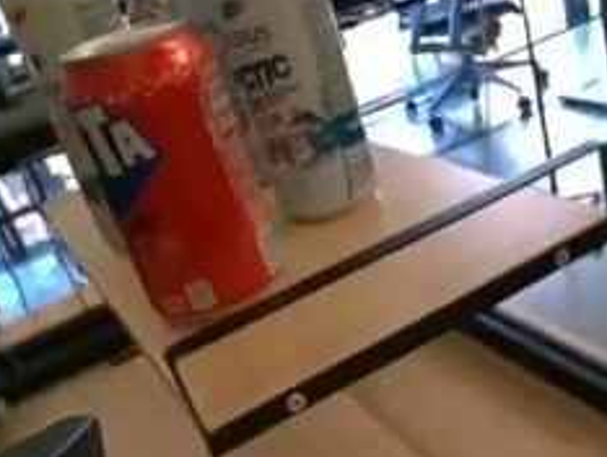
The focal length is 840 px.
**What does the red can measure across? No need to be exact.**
roughly 69 mm

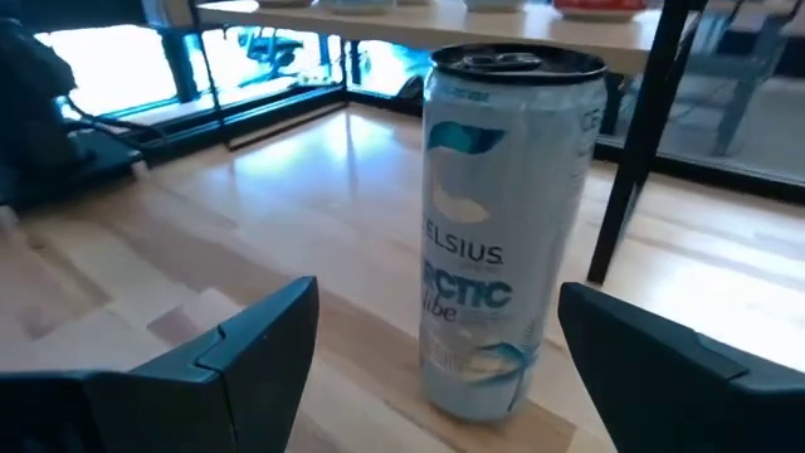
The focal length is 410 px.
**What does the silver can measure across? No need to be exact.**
roughly 50 mm

